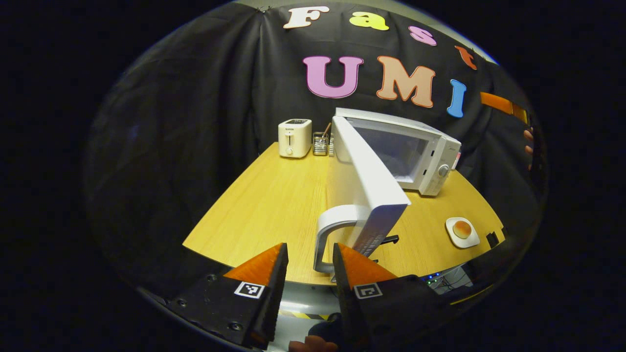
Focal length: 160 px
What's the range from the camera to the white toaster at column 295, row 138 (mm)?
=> 619 millimetres
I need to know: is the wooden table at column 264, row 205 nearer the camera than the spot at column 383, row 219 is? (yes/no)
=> no
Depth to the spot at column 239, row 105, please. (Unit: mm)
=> 693 millimetres
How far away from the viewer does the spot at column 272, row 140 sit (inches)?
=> 35.9 inches
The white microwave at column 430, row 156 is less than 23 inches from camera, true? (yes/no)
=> yes
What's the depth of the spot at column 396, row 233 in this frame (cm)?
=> 32.8 centimetres
